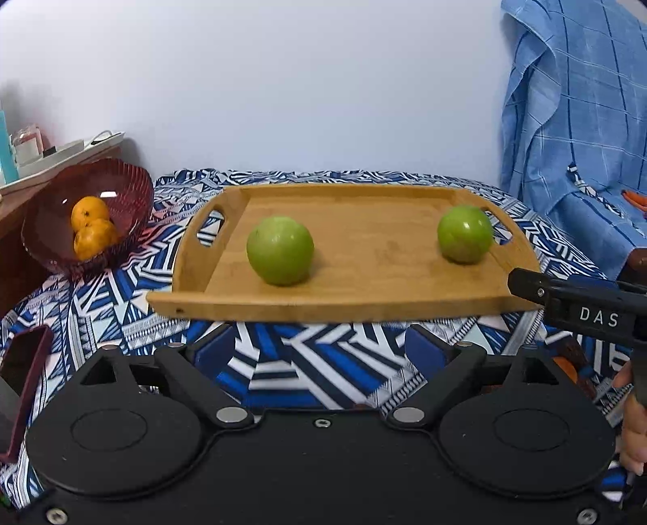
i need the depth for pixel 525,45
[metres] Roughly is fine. 0.43 metres
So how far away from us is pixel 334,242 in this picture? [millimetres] 327 millimetres
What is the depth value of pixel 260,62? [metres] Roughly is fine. 0.55 metres
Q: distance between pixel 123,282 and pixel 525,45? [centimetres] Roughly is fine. 86 centimetres
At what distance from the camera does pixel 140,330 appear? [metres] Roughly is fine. 0.23 metres
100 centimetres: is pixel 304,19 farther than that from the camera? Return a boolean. false
